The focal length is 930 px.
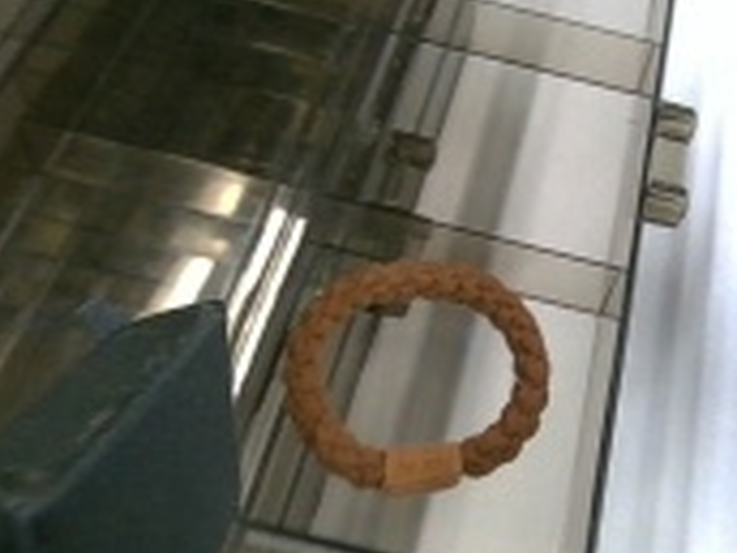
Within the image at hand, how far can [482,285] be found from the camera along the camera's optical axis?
0.643 ft

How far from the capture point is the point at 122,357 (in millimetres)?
89

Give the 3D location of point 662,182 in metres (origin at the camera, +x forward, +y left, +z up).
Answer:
(0.203, -0.066, 0.021)

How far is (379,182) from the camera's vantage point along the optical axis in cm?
23.8

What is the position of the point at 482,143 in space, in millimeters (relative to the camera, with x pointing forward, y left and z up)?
(325, -41, 47)

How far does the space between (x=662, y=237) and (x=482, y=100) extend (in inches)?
3.27

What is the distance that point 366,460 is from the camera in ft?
0.590

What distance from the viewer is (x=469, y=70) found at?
0.345 metres

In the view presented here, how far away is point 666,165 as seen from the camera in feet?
0.675

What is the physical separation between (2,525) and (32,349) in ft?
0.695

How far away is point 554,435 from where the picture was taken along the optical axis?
26.4 cm

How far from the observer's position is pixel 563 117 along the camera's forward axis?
1.090 feet

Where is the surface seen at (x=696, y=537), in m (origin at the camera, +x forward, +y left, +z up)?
(0.246, -0.091, -0.073)

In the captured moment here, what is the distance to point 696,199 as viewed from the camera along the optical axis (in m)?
0.314
